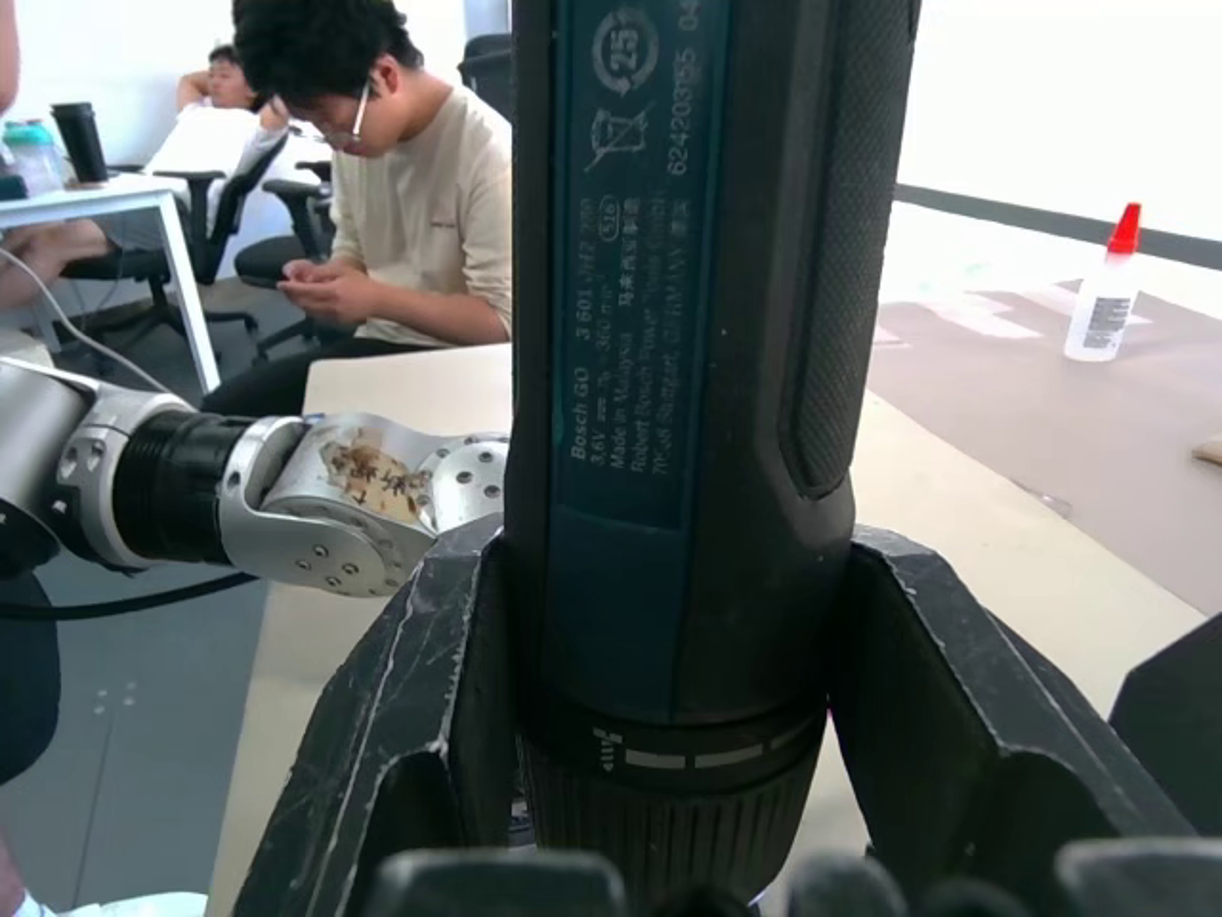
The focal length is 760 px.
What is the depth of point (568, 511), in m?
0.072
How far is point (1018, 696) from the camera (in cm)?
6.0
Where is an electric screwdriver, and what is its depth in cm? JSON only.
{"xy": [711, 142], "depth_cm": 5.9}
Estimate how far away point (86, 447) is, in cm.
26.3
